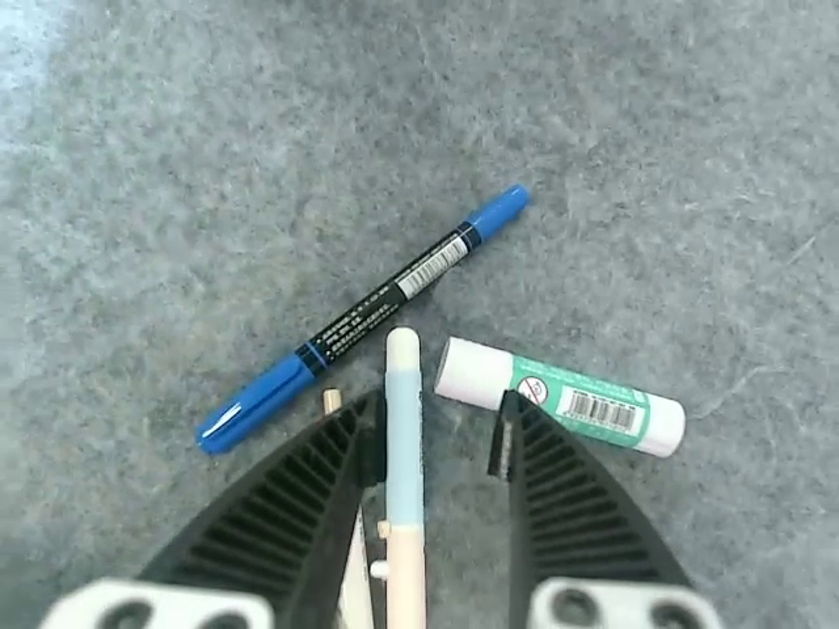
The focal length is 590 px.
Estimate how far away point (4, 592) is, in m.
0.18
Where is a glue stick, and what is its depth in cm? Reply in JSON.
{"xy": [564, 400], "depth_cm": 18.9}
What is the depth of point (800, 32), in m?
0.25
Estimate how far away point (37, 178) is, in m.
0.21
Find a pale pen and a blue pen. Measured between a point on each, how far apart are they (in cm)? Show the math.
Pale pen: pixel (403, 395), depth ≈ 19.2 cm
Blue pen: pixel (374, 308), depth ≈ 19.8 cm
Gap in the image plane ≈ 3.0 cm
Depth gap = 19.8 − 19.2 = 0.6 cm
Total distance = √(gap in the image plane² + depth gap²) = √(3.0² + 0.6²) = 3.1 cm
